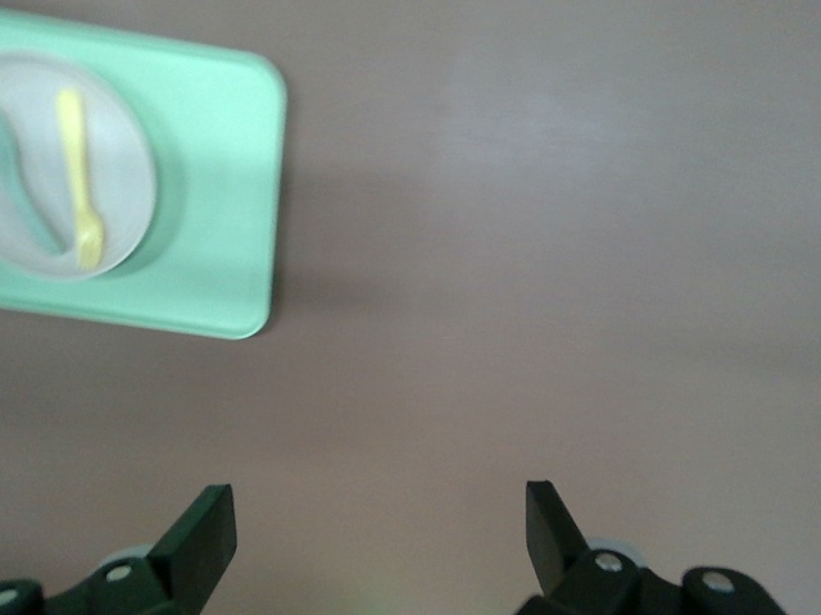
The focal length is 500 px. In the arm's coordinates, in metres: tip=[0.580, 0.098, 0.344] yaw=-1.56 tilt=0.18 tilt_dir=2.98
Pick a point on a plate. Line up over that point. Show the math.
Plate: at (122, 192)
Going straight down, the gripper lands at: (409, 271)
Offset right in the picture ≈ -0.271 m
Offset up in the picture ≈ 0.080 m
Picture right, in the arm's axes = (cos(yaw), sin(yaw)) = (cos(-1.56), sin(-1.56)) = (0.011, -1.000)
Picture up, in the arm's axes = (-sin(yaw), cos(yaw)) = (1.000, 0.011)
Move = offset right · picture right + offset up · picture up = -0.271 · (0.011, -1.000) + 0.080 · (1.000, 0.011) = (0.077, 0.272) m
Target = tip + move = (0.580, 0.098) + (0.077, 0.272) = (0.657, 0.370) m
Distance to move = √(0.077² + 0.272²) = 0.283 m
Already lined up (within 0.02 m)? 0.283 ≥ 0.02, so no
